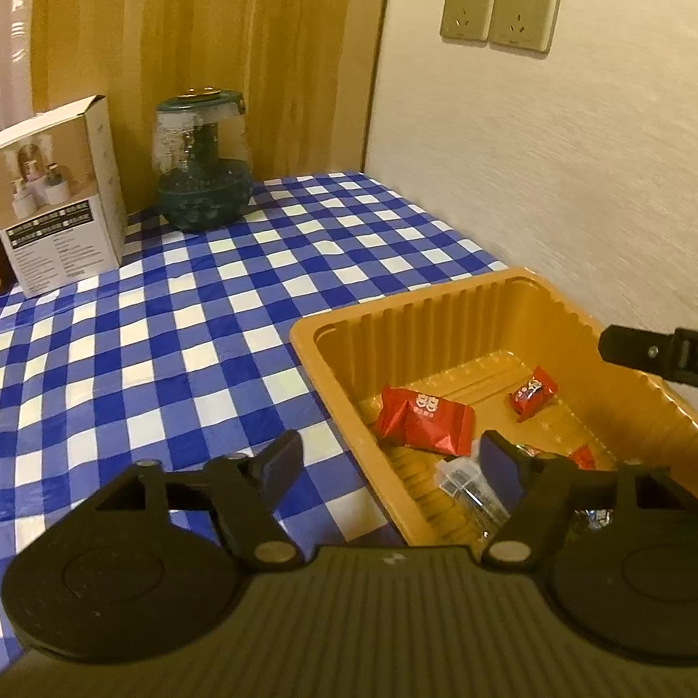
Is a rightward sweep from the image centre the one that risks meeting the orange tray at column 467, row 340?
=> yes
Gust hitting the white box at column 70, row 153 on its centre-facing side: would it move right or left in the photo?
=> left
